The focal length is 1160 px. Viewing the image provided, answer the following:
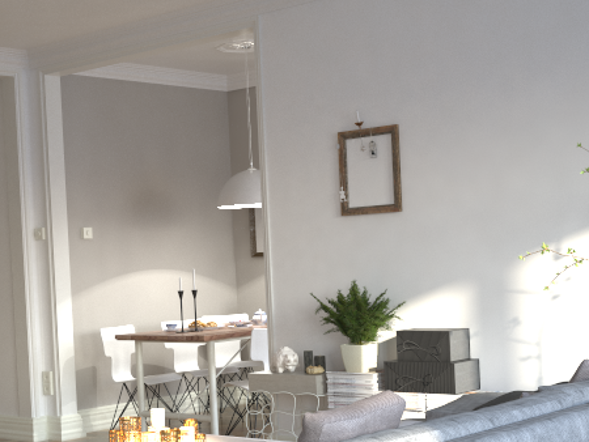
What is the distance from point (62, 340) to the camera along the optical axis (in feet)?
26.8

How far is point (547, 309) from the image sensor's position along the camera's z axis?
581cm

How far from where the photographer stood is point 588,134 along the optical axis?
5686 millimetres

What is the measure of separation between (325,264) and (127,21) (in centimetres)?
212

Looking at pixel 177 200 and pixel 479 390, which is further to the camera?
pixel 177 200

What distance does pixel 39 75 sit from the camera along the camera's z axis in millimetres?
8216

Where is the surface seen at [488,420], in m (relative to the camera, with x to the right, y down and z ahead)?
(0.58, 0.60, 3.49)

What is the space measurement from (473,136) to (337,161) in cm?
86

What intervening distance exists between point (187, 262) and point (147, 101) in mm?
1343

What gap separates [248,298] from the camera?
32.2 feet

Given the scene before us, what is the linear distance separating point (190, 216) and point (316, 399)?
3.17 m

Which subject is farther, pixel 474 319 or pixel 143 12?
pixel 143 12

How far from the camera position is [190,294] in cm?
947

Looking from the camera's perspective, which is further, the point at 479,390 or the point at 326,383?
the point at 326,383

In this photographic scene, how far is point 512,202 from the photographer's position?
5.93 m

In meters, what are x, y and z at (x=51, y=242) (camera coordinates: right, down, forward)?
(-1.73, 0.15, 8.18)

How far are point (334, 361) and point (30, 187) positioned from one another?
113 inches

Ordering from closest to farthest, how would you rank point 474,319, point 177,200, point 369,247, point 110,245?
point 474,319 → point 369,247 → point 110,245 → point 177,200

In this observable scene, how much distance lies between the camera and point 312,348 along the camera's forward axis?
264 inches

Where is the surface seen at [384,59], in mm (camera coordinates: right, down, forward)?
(478, -869, 6408)

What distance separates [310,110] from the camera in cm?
672

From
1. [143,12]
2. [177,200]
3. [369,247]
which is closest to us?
[369,247]

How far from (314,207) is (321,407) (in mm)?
1153
